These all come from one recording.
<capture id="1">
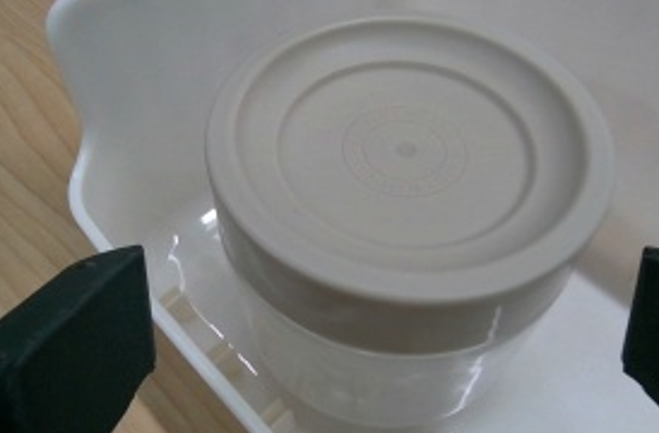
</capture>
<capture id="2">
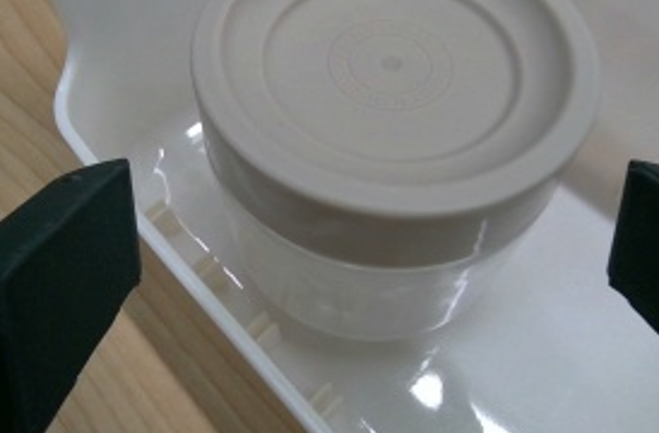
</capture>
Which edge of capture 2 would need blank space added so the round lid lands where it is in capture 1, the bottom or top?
Top
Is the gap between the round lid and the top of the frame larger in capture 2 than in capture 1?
No
